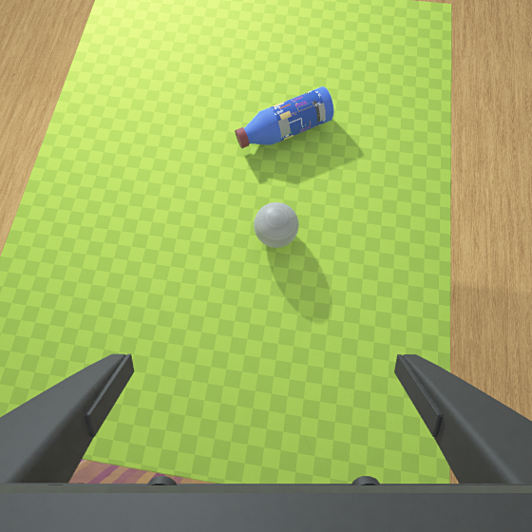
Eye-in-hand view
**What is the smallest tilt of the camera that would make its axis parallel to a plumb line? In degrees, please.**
14

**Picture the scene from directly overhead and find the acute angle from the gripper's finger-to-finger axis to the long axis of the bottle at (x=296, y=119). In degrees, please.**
25

